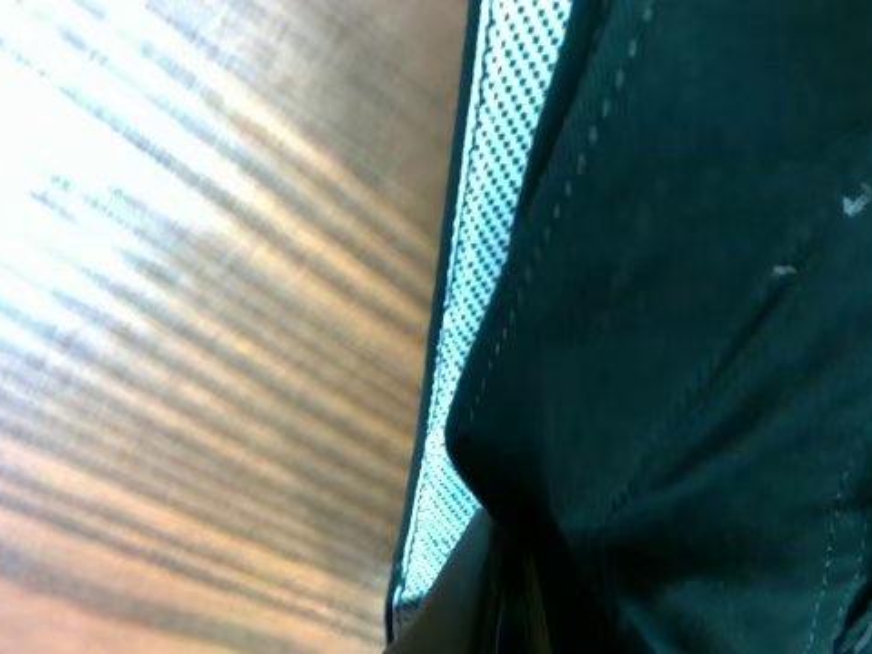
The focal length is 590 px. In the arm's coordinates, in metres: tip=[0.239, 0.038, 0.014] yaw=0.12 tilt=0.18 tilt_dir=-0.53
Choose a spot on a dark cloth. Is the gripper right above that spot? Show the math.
Dark cloth: pixel (791, 326)
Where the gripper would land: (497, 436)
Offset right in the picture ~ 0.061 m
Offset up in the picture ~ 0.017 m
Picture right, in the arm's axes = (cos(yaw), sin(yaw)) = (cos(0.12), sin(0.12)) = (0.993, 0.120)
Picture up, in the arm's axes = (-sin(yaw), cos(yaw)) = (-0.120, 0.993)
Move = offset right * picture right + offset up * picture up = 0.061 * (0.993, 0.120) + 0.017 * (-0.120, 0.993) = (0.059, 0.024) m
Goal = tip + move = (0.239, 0.038) + (0.059, 0.024) = (0.298, 0.062) m
Distance to move = sqrt(0.059**2 + 0.024**2) = 0.064 m
Lined up (within 0.02 m)? 0.064 >= 0.02, so no
